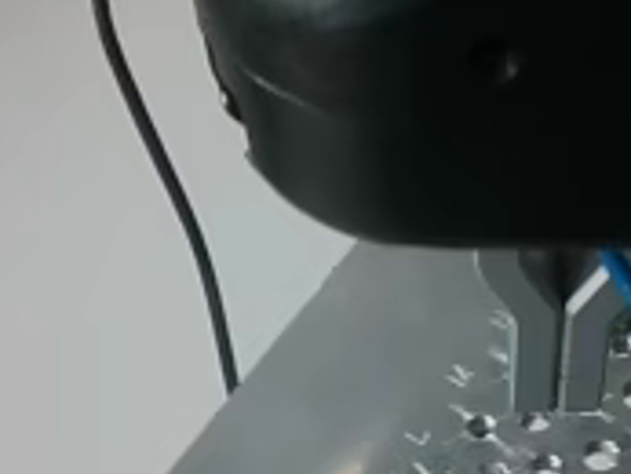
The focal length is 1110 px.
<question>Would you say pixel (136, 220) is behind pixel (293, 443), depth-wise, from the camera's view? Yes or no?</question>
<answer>yes</answer>
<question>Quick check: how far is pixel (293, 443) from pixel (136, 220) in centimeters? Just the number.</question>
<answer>87.6</answer>
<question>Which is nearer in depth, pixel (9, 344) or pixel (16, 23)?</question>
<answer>pixel (9, 344)</answer>
